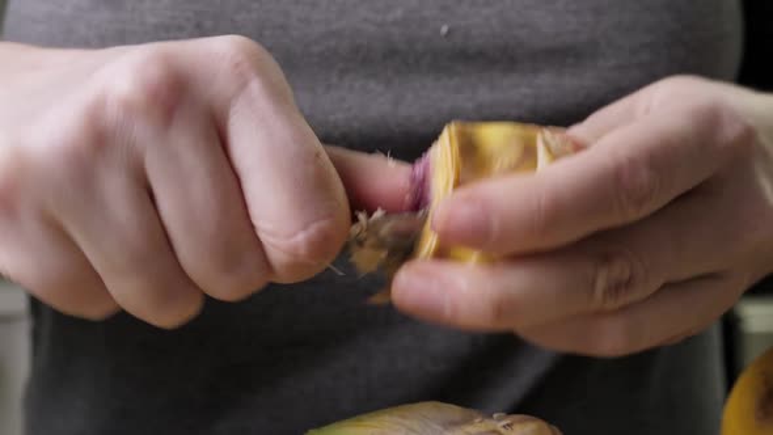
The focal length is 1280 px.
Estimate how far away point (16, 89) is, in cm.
32.4
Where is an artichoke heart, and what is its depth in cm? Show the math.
Position in the image: (439, 184)
Opposite edges: (353, 262), (544, 126)
Size in the image = sqrt((544 - 353)**2 + (262 - 126)**2) = 234 px
True size ~ 5.5 cm
Depth = focal length * true size / size in the image = 1280 * 5.5 / 234 = 30.1 cm
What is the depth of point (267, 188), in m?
0.29
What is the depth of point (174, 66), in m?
0.30
